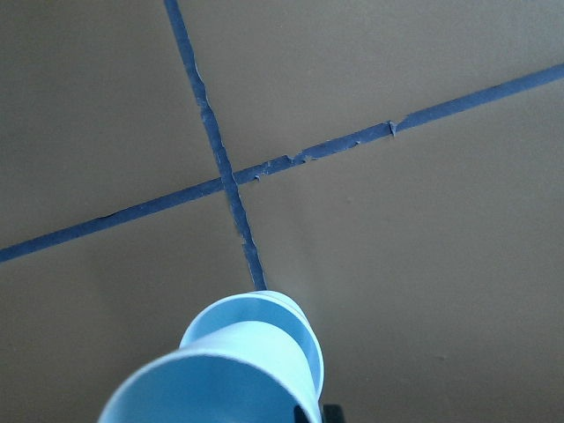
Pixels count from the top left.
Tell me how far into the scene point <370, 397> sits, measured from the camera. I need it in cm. It's 28.8 cm away.
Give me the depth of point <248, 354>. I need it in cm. I'd estimate 18.5 cm.
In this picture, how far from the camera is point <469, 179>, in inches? About 11.4 in.
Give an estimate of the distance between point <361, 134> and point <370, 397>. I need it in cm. Straight line: 18.8 cm.
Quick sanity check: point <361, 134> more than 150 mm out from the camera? yes
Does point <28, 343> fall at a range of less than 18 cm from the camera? no
